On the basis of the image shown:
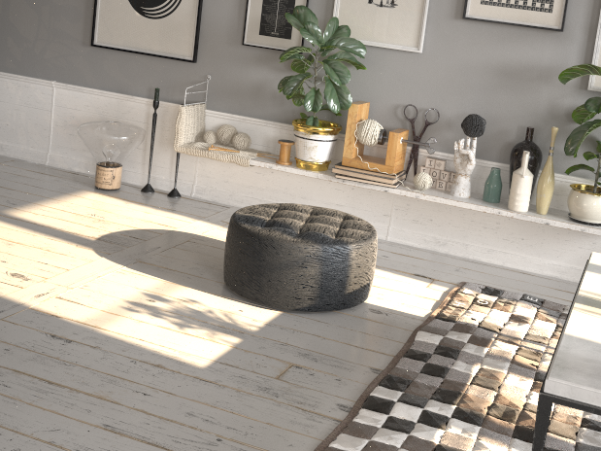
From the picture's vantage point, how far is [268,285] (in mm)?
3927

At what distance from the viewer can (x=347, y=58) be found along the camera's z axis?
16.3 feet

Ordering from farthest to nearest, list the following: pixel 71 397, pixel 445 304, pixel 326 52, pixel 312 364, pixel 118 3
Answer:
1. pixel 118 3
2. pixel 326 52
3. pixel 445 304
4. pixel 312 364
5. pixel 71 397

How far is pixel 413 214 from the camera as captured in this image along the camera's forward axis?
5209mm

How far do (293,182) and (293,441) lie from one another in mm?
2771

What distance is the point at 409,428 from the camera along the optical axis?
2999 millimetres

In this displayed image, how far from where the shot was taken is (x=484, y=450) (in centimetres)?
290

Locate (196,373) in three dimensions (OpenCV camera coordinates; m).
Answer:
(-0.38, 0.54, 3.29)

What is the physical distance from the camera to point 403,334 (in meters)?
3.85

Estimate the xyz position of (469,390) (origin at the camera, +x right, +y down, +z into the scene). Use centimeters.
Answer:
(64, 62, 332)

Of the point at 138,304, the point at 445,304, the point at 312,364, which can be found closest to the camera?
the point at 312,364

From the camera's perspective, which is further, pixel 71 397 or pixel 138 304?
pixel 138 304

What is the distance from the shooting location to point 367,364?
3513 millimetres

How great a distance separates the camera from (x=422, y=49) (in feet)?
16.3

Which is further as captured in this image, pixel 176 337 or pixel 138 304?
pixel 138 304

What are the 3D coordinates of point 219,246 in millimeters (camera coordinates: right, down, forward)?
(-439, 109, 4811)

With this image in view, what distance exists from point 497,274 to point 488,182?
0.52 m

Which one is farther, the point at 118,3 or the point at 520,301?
the point at 118,3

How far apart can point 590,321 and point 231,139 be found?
3.17m

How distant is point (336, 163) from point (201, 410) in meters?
2.58

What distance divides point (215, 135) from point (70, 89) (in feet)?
4.01

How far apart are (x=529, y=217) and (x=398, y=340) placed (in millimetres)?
1287

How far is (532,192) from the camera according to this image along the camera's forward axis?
4782mm
